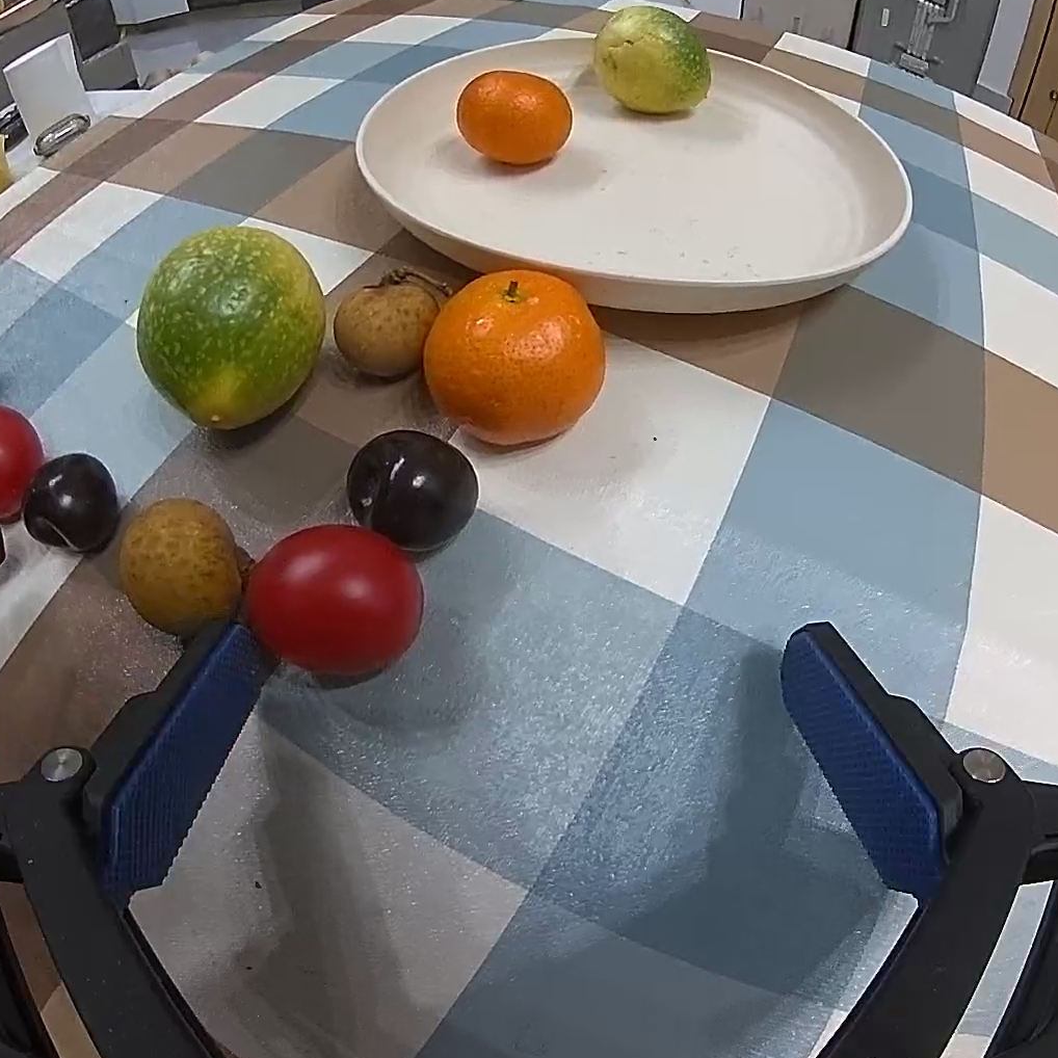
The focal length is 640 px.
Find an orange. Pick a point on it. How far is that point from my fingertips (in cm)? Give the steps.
Where the fingertips would meet: pixel (526, 631), depth ≈ 12.9 cm
Orange: pixel (517, 351), depth ≈ 12.9 cm
Forward = object depth - fingertip depth = 12.9 - 12.9 = 0.0 cm
Right of the fingertips ≈ -0.2 cm
Down from the fingertips ≈ -5.8 cm
Total distance = sqrt(forward^2 + right^2 + down^2) = sqrt(0.0^2 + (-0.2)^2 + (-5.8)^2) = 5.8 cm
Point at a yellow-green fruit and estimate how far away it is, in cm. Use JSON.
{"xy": [181, 562], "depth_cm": 10.8}
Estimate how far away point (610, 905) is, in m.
0.092
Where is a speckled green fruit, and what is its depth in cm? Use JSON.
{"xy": [233, 305], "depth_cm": 12.5}
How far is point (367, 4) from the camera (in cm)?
41.9
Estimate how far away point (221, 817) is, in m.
0.101
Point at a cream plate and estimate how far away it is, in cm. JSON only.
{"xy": [764, 196], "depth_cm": 20.9}
